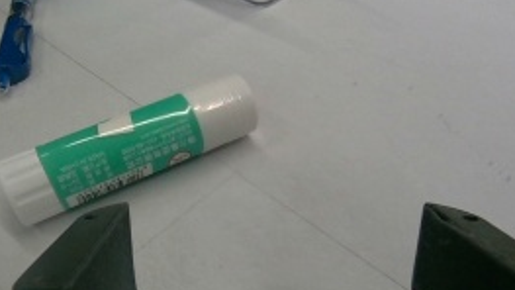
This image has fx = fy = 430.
how wide would u say the glue stick at 59,175 is
Use centimeters. Tell me briefly.
Answer:
About 2.3 cm.
How long is the glue stick at 59,175, measured along its longest visible side? Use centimeters. Tell me briefly.
Answer:
I'd say 9.5 cm.
Give the depth of the glue stick at 59,175 relative to the camera. Use centimeters. Tell me briefly.
Answer:
Around 14.5 cm.
